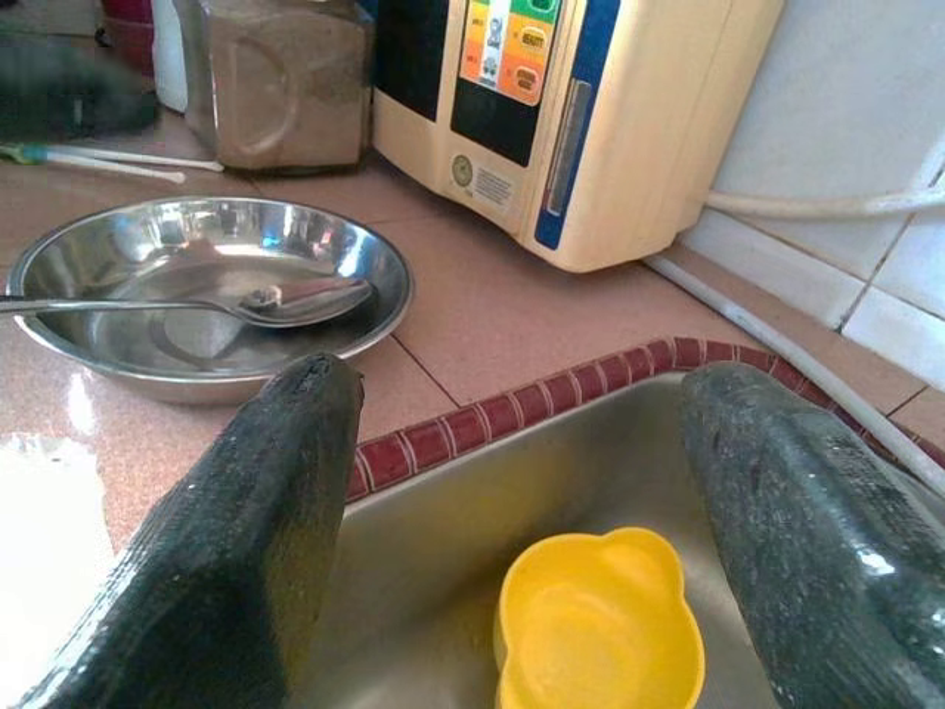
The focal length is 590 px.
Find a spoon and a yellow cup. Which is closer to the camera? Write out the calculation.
Spoon: at (222, 306), depth ~ 27.4 cm
Yellow cup: at (597, 622), depth ~ 30.9 cm
Depths: 27.4 < 30.9
Answer: spoon
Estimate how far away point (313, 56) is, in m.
0.389
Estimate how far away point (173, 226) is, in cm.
28.9
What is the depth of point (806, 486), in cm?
6.5
